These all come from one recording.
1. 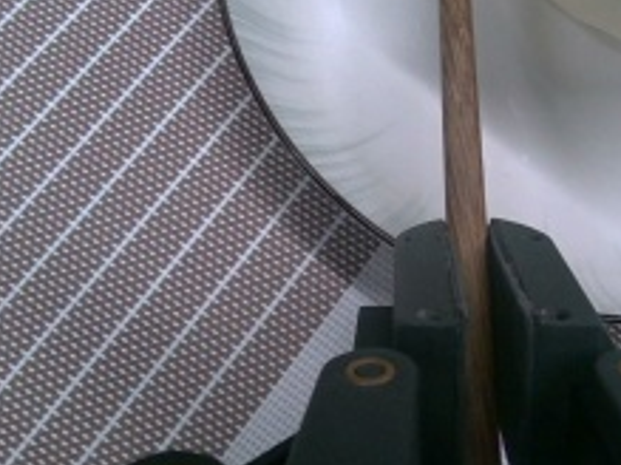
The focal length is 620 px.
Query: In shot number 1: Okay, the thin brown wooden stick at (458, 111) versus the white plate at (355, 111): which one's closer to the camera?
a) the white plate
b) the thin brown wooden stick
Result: b) the thin brown wooden stick
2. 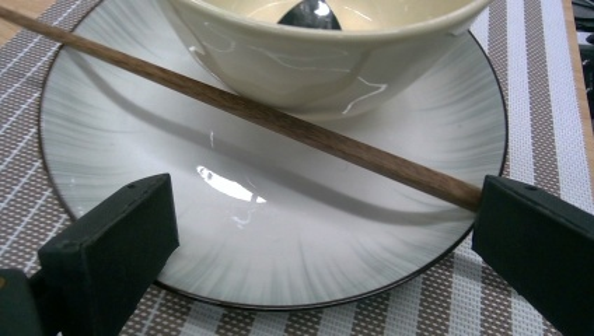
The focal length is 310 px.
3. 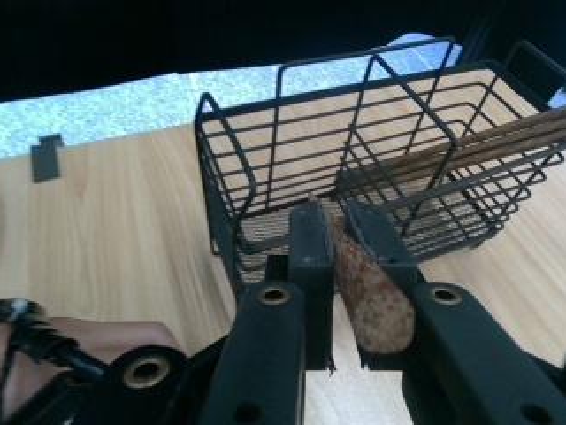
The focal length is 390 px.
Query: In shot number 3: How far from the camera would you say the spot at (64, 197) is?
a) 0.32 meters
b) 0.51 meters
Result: a) 0.32 meters
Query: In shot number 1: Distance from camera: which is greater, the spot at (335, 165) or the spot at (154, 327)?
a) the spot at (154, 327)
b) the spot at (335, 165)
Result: a) the spot at (154, 327)
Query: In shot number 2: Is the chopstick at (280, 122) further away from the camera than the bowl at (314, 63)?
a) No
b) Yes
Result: b) Yes
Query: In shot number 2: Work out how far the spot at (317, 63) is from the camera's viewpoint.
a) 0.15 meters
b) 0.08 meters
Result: b) 0.08 meters
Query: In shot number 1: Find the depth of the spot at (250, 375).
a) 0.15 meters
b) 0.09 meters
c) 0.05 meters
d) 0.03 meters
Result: a) 0.15 meters
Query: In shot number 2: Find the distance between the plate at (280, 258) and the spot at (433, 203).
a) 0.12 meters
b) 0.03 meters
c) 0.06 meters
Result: c) 0.06 meters
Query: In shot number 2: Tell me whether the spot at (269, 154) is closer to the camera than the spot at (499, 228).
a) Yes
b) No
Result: b) No
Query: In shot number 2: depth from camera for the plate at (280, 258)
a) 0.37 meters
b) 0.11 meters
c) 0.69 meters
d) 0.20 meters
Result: b) 0.11 meters
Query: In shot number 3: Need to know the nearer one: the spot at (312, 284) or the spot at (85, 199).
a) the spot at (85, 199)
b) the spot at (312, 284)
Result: b) the spot at (312, 284)
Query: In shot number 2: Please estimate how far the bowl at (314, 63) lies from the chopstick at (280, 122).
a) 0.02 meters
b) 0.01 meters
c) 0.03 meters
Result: c) 0.03 meters
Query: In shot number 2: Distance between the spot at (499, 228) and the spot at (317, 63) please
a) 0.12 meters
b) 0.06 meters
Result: b) 0.06 meters
